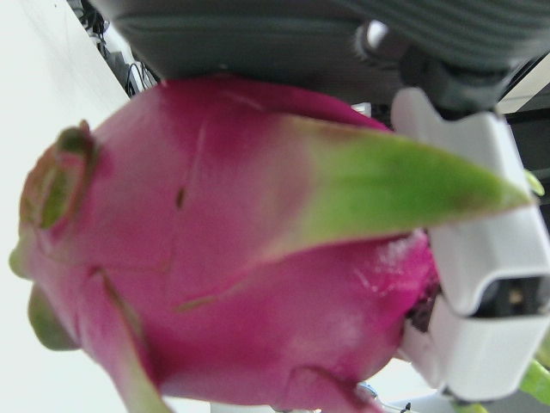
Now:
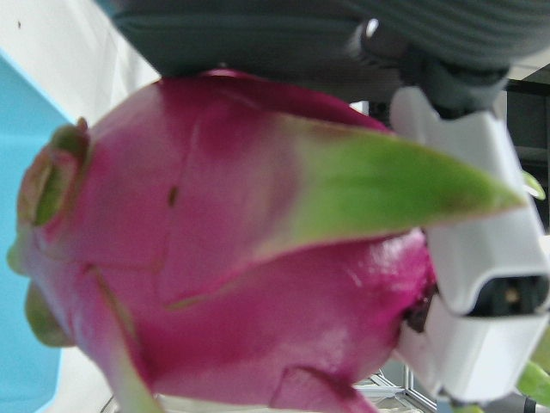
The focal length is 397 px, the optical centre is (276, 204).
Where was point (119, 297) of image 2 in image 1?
moved
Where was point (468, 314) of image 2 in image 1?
moved
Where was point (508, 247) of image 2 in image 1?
moved
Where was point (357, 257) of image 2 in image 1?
moved
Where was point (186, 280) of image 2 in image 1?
moved
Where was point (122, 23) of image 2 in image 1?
on the gripper
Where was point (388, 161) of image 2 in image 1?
moved
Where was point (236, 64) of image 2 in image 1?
moved
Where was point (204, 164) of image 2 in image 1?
moved
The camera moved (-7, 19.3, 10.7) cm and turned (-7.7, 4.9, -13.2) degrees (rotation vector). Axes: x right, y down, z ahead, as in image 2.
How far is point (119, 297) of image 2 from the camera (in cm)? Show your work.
Match in image 1: it moved, so can't triangulate
Estimated depth ≈ 8.2 cm
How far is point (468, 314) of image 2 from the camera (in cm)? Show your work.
Match in image 1: it moved, so can't triangulate
Estimated depth ≈ 7.3 cm
